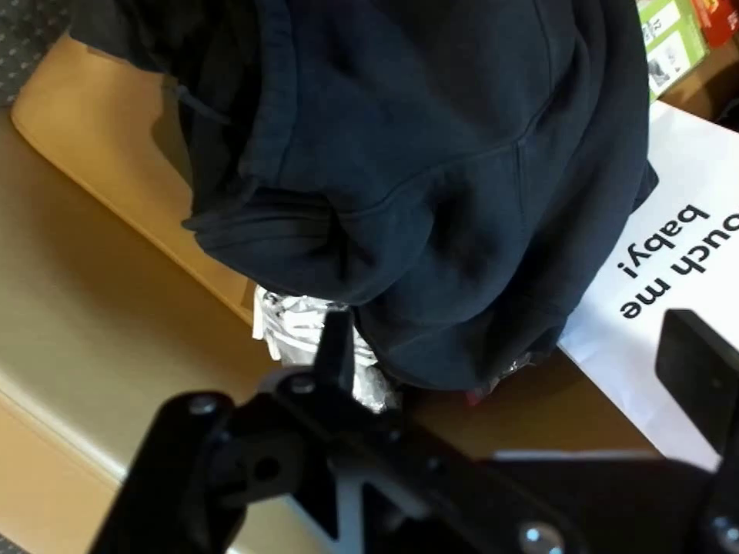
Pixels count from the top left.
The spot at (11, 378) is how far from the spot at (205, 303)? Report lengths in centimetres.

24.3 cm.

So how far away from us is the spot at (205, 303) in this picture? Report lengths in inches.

23.8 in.

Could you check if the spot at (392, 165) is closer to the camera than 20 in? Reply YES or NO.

YES.

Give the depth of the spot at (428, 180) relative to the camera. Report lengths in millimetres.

366 mm.

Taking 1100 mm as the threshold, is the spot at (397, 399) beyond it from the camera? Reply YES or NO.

NO.

